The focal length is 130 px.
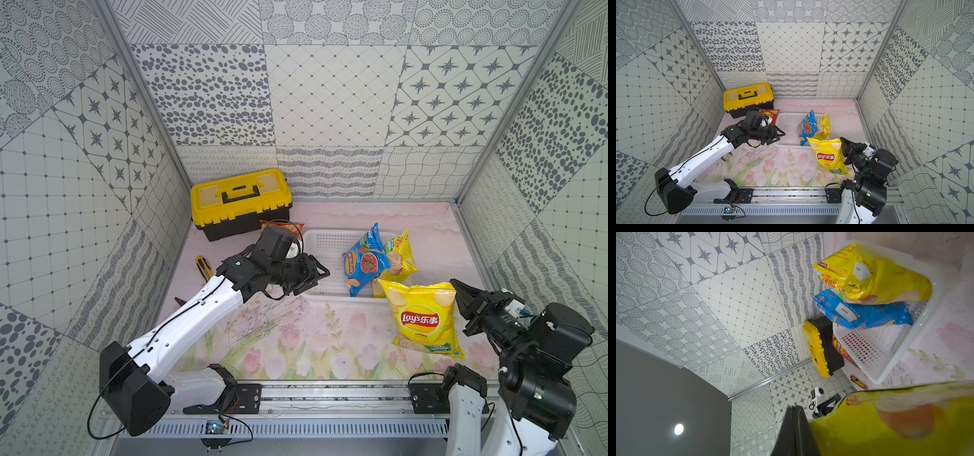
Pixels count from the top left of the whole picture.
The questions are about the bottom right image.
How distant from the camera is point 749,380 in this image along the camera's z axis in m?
1.03

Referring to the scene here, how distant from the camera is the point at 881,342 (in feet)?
1.50

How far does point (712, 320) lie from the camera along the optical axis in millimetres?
639

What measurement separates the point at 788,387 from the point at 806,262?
32.85 inches

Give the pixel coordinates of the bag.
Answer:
(896, 425)

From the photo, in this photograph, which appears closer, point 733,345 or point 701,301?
point 701,301

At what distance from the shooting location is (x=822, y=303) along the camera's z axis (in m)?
0.36

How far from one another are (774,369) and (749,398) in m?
0.30

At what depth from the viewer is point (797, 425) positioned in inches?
2.94

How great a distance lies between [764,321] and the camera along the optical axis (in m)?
0.75

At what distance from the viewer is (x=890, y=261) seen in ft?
0.69

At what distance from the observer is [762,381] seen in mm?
1091

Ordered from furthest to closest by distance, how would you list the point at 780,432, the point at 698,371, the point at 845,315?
1. the point at 698,371
2. the point at 845,315
3. the point at 780,432

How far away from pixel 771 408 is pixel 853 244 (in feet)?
3.30

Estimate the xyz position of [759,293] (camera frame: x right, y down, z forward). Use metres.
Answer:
(-0.173, -0.228, 0.636)

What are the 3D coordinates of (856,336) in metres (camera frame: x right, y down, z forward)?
(0.261, -0.018, 0.522)

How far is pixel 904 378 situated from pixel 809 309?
0.56 meters

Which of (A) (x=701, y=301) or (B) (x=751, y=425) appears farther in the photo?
(B) (x=751, y=425)
